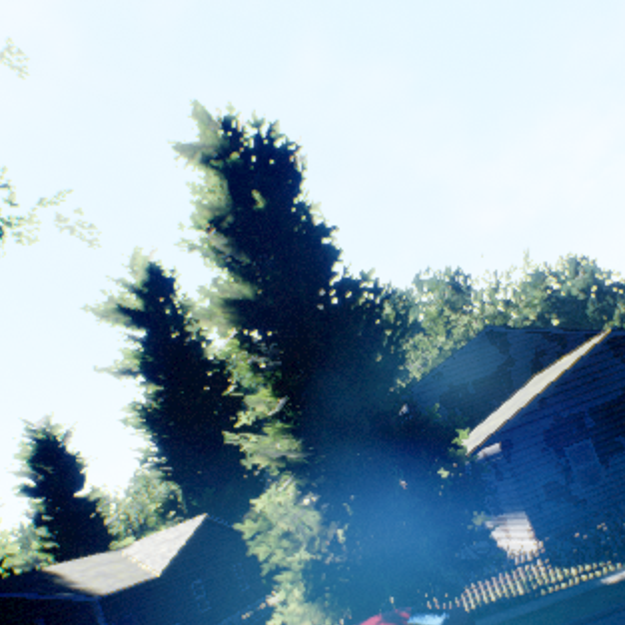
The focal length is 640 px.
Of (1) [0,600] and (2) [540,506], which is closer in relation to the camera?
(2) [540,506]

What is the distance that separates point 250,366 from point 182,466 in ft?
92.9

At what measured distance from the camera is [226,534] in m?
37.4

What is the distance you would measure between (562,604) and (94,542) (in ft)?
128

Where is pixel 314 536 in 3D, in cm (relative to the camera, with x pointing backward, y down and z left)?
(-1677, 608, -3)

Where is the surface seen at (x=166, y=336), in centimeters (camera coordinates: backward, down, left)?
(-4374, 196, 900)

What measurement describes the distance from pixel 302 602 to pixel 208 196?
11.1 metres

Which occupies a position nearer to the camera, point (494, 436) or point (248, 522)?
point (248, 522)

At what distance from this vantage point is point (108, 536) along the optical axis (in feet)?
148

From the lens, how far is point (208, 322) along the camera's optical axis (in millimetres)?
18892

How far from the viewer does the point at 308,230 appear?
695 inches

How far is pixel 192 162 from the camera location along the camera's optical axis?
828 inches

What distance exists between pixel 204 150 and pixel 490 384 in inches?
687

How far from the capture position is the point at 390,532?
1608 cm

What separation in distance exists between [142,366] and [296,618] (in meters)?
31.0

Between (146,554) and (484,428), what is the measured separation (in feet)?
63.8

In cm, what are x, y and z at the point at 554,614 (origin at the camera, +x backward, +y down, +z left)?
(-1317, 697, -555)

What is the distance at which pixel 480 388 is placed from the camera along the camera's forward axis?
30.5m

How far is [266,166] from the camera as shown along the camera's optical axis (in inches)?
759

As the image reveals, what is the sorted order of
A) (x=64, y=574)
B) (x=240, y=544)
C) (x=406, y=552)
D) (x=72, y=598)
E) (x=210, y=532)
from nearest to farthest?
(x=406, y=552) → (x=72, y=598) → (x=64, y=574) → (x=210, y=532) → (x=240, y=544)

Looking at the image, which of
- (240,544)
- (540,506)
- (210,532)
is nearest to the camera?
(540,506)

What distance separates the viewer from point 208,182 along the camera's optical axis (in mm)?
19704
